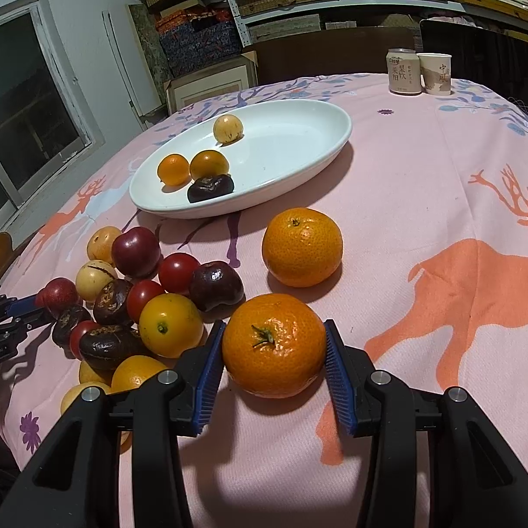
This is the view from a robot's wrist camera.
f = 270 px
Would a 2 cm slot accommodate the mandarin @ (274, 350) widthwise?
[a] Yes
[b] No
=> b
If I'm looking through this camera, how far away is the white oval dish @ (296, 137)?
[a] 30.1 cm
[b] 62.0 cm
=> a
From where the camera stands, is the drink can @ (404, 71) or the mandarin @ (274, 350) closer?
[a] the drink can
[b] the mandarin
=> b
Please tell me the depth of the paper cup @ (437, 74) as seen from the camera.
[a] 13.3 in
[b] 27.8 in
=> a
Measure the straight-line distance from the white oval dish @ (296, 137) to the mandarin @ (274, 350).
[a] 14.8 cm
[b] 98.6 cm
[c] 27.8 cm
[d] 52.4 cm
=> c
